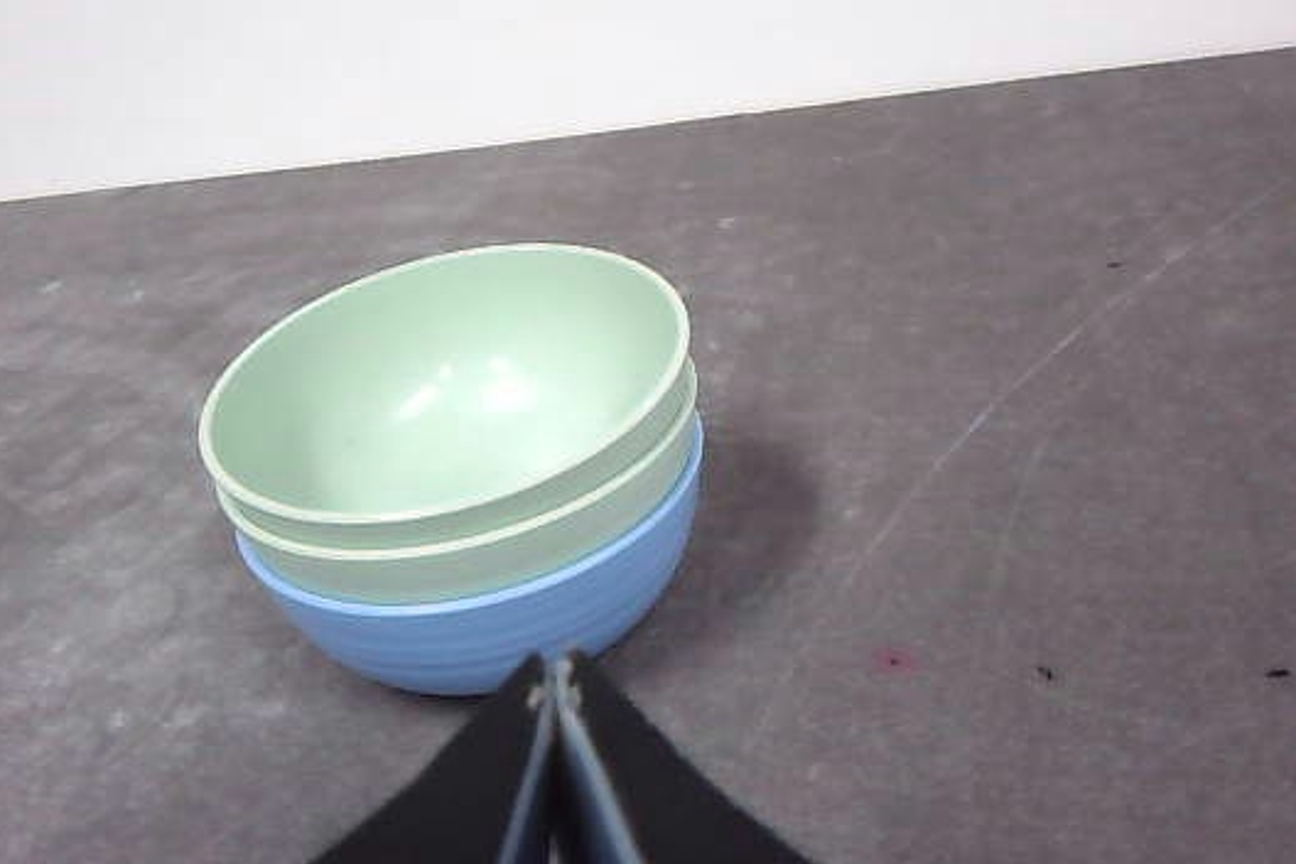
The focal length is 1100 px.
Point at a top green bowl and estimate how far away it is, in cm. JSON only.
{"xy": [457, 391], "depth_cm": 37.3}
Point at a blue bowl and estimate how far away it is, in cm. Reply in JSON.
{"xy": [452, 649], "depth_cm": 27.4}
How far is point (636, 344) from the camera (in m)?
0.324
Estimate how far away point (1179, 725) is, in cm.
26.5
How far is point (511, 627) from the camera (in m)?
0.271
